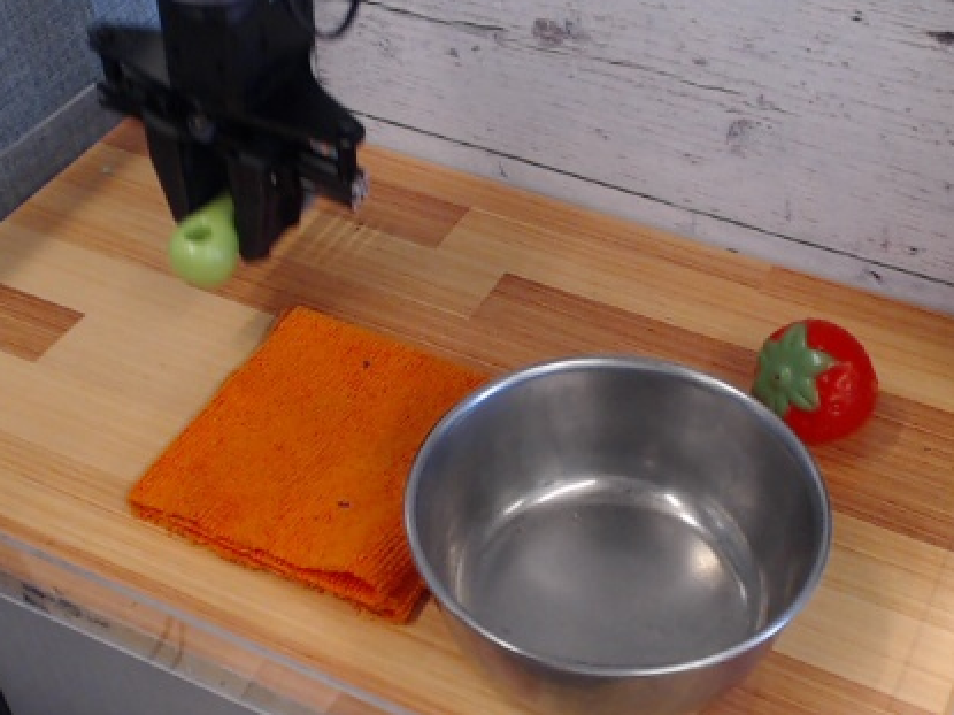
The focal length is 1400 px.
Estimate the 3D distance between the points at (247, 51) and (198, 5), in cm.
2.7
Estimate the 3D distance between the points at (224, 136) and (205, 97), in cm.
2.1
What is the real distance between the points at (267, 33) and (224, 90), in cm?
2.3
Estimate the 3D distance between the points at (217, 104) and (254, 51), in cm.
2.2
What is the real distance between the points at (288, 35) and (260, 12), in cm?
2.2
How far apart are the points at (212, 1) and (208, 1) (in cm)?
0.1
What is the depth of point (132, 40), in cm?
46.2
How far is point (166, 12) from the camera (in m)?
0.427
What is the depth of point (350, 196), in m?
0.458
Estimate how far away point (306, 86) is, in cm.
45.4
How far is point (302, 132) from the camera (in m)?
0.442
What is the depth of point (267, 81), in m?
0.452
